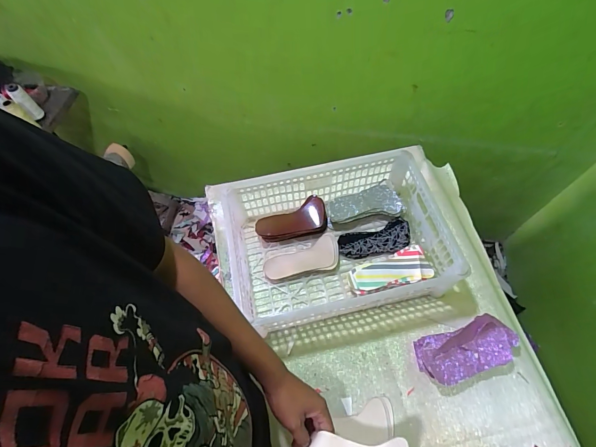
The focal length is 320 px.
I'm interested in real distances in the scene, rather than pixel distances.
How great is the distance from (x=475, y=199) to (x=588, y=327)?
53.3cm

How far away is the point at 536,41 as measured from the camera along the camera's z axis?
73.3cm

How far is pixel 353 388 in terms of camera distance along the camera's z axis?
0.636 meters

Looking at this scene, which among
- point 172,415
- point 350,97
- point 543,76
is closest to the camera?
point 172,415

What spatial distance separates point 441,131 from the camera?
1.004 metres

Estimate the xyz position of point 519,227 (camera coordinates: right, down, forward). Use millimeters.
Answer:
(917, 19, 1336)

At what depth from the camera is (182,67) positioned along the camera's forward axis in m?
1.031

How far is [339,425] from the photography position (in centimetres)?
60.2

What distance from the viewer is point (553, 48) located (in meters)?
0.738

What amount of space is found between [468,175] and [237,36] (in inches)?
35.08

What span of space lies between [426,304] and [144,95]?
108.9cm

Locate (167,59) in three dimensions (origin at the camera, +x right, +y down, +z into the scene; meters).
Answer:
(-0.407, -0.511, 1.008)

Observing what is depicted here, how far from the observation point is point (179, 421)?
0.272 metres

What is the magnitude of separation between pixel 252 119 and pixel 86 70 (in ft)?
1.858

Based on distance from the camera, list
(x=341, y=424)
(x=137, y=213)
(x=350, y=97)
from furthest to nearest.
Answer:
1. (x=350, y=97)
2. (x=341, y=424)
3. (x=137, y=213)

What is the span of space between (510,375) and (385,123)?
29.41 inches

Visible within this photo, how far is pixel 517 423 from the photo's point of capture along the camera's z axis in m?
0.589

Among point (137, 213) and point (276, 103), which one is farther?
point (276, 103)

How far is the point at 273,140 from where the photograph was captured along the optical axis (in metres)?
1.198

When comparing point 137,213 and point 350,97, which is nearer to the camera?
point 137,213

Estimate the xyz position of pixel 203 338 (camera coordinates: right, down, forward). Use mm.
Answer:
(-106, 128, 361)

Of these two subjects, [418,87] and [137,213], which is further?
[418,87]

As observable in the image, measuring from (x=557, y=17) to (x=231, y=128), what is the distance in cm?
94.0
